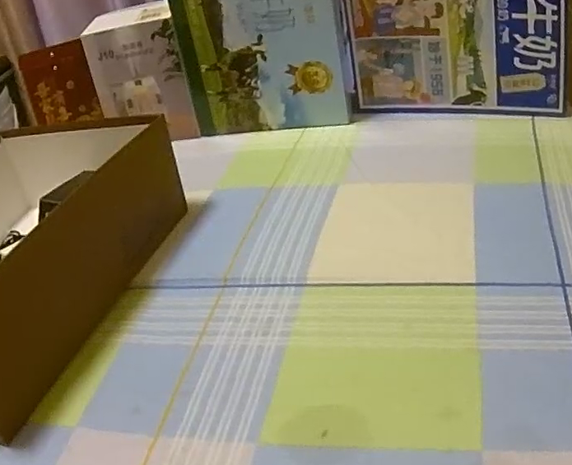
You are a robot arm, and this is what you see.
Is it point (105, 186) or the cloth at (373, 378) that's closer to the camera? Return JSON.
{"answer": "cloth at (373, 378)"}

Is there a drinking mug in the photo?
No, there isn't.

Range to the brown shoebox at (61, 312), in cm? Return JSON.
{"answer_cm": 47.8}

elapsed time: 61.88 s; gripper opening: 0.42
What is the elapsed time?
The elapsed time is 61.88 s.

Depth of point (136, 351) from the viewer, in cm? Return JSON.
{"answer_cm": 49.2}

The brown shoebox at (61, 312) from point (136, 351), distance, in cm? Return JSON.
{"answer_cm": 7.1}

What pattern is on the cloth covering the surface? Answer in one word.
Plaid

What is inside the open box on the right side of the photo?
The open box is on the left; it holds a dark, boxy object.

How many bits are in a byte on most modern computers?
Eight bits.

